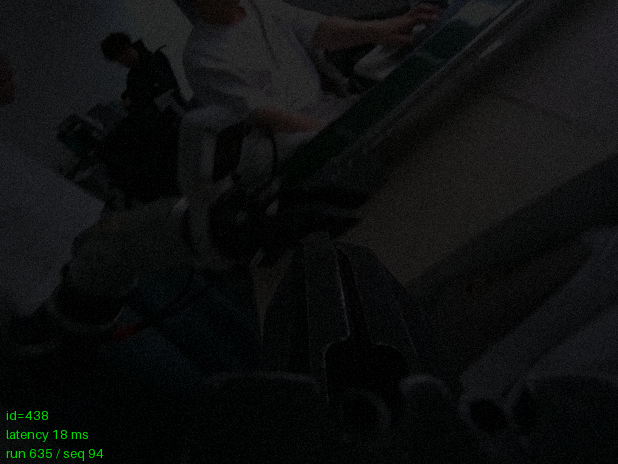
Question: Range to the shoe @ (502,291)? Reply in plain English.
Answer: The depth at the shoe @ (502,291) is 25.5 cm.

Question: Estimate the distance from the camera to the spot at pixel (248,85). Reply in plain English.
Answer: In camera coordinates, the spot at pixel (248,85) has a depth of 100.0 cm.

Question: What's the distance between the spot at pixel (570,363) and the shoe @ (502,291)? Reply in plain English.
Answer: The direct distance between the spot at pixel (570,363) and the shoe @ (502,291) works out to 6.9 cm.

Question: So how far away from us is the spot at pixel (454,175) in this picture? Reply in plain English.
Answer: From where the picture was taken, the spot at pixel (454,175) is about 42.9 cm away.

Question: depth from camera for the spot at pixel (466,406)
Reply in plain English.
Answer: The camera is separated from the spot at pixel (466,406) by 5.0 cm.

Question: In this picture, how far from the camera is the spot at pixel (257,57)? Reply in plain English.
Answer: The distance between the lens and the spot at pixel (257,57) is 102.9 cm.

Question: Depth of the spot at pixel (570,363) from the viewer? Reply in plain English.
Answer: Measured from the camera, the spot at pixel (570,363) is 19.2 cm away.

